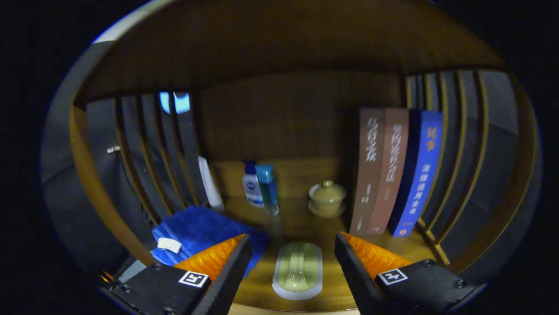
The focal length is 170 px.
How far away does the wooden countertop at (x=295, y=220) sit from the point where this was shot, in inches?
14.6
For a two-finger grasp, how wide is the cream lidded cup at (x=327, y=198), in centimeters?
7.2
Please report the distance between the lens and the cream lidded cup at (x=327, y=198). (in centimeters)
34.5
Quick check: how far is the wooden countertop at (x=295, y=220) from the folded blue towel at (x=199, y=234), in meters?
0.207
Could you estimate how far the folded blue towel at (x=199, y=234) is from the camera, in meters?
0.246
